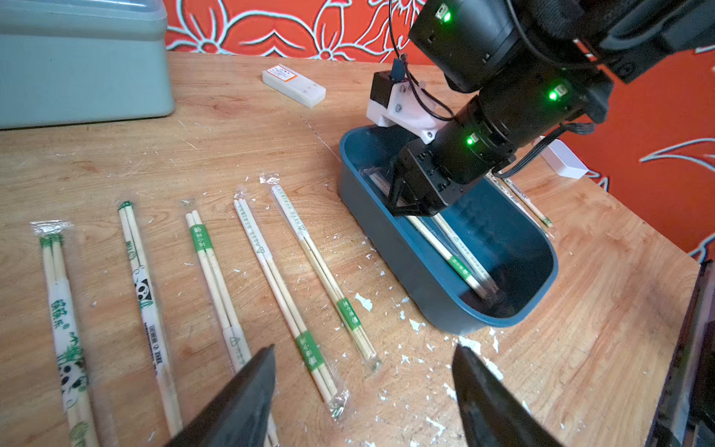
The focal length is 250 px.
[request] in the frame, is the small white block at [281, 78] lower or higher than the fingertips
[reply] higher
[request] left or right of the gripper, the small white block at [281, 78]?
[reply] left
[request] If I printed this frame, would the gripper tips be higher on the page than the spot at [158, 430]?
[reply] yes
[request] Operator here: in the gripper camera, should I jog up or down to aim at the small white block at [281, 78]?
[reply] up
